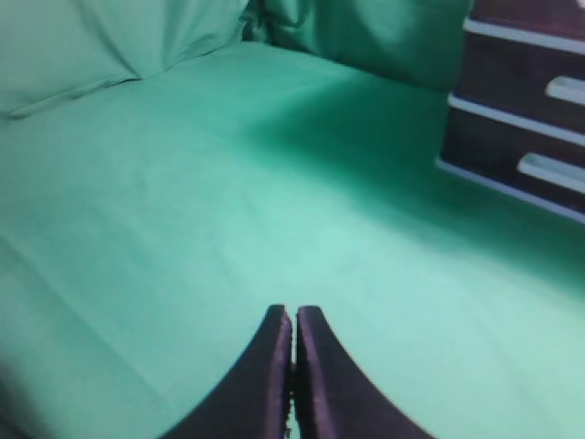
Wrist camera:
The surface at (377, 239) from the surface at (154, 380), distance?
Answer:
28.4 centimetres
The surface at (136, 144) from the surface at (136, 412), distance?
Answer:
45.3 centimetres
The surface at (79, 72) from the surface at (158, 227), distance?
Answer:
42.7 centimetres
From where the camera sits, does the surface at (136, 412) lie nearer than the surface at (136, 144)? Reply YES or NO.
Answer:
YES
